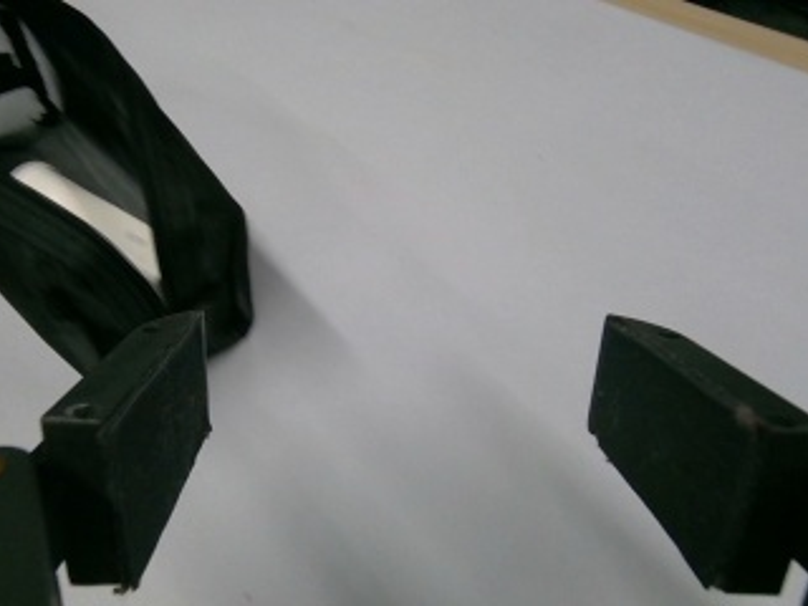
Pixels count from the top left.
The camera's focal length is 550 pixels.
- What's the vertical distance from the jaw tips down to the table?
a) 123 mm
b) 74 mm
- b) 74 mm
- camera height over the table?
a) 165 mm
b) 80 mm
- a) 165 mm
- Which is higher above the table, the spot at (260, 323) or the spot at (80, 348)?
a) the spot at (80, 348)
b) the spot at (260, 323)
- a) the spot at (80, 348)
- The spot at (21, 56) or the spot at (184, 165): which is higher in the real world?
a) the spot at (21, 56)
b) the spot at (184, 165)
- b) the spot at (184, 165)
